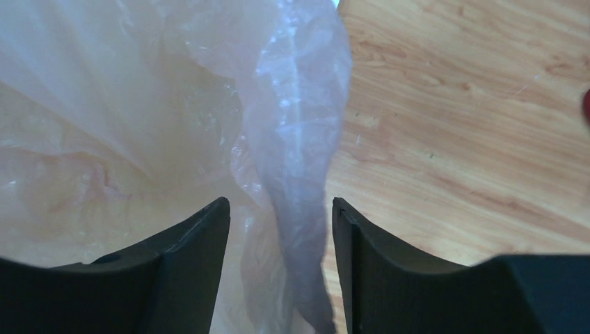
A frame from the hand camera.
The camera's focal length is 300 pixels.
Query: With 3.4 inches more along my pointing direction, would I still be short of the trash bag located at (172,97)? (Y/N)
Result: Y
Query: Quick one: lateral offset from the jaws to the trash bag? A rough figure will do. Reply in plain English.
Result: Approximately 5 inches to the left.
